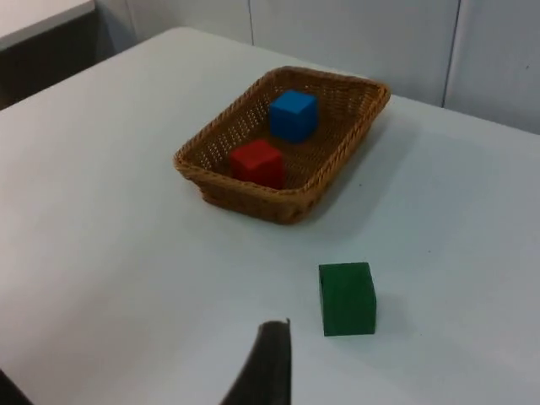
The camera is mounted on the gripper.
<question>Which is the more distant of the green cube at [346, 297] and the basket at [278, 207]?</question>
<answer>The basket</answer>
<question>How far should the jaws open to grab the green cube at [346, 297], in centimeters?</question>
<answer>Roughly 5.0 centimeters</answer>
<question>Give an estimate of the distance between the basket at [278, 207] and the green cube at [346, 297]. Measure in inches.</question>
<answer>Roughly 6.3 inches</answer>
